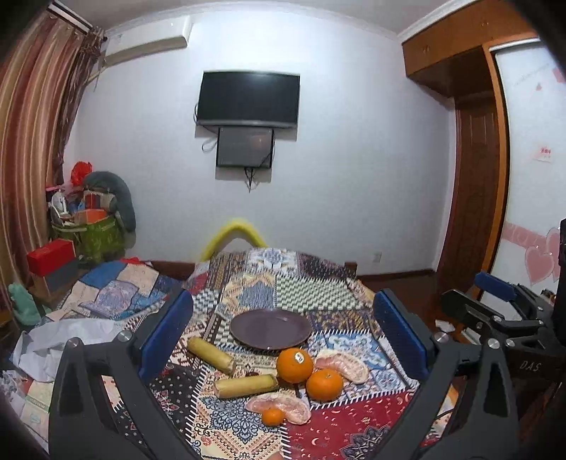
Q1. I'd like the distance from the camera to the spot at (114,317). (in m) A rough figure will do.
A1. The spot at (114,317) sits about 0.6 meters away.

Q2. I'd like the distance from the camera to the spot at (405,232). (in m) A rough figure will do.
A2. The spot at (405,232) sits about 1.9 meters away.

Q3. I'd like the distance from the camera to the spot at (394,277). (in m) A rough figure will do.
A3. The spot at (394,277) sits about 2.0 meters away.

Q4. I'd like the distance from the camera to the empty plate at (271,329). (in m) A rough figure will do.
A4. The empty plate at (271,329) sits about 0.5 meters away.

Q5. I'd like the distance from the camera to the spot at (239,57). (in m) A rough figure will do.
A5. The spot at (239,57) sits about 1.3 meters away.

